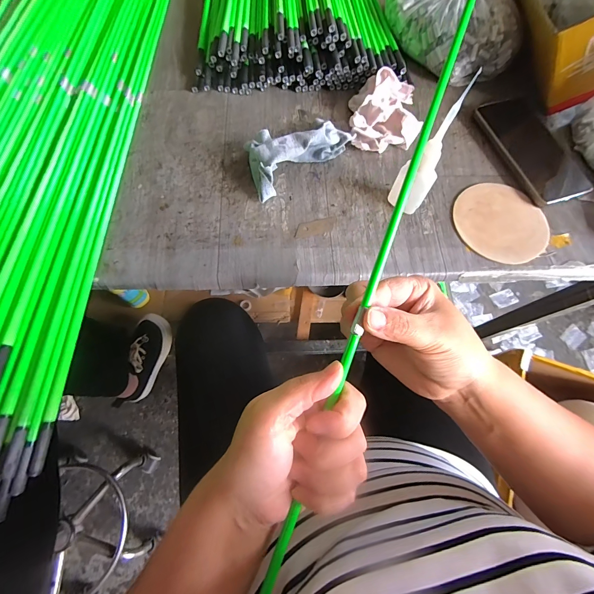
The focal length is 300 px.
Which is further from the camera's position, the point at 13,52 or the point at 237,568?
the point at 13,52

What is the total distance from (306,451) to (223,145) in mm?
356

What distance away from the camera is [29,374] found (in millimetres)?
268

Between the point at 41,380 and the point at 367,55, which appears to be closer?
the point at 41,380

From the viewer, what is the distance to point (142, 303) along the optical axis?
3.091 feet

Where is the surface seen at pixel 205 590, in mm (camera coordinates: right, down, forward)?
(-56, 179, 183)

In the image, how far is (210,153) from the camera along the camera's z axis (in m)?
0.37

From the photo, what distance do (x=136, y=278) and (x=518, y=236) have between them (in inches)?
16.66

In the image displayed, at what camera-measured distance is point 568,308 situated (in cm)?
53.5

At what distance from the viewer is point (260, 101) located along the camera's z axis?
0.40m

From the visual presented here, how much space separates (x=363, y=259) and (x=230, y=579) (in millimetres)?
284

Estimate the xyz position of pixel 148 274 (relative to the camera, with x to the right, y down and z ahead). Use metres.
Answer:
(-0.155, -0.023, 0.313)

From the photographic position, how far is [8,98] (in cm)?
37.3

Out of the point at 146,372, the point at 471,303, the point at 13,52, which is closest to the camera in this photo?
the point at 13,52

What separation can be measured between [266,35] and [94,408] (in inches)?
46.87

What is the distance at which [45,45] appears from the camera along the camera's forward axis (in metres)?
0.41

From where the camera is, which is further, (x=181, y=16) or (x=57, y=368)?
(x=181, y=16)

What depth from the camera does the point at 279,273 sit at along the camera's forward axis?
1.044ft

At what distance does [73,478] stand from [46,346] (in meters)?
0.98

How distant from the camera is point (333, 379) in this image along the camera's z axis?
180 millimetres

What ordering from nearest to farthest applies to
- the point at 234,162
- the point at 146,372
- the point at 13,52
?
1. the point at 234,162
2. the point at 13,52
3. the point at 146,372

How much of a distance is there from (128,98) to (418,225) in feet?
1.31

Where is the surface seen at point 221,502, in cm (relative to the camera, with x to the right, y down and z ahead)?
(-4.6, 12.6, 18.4)
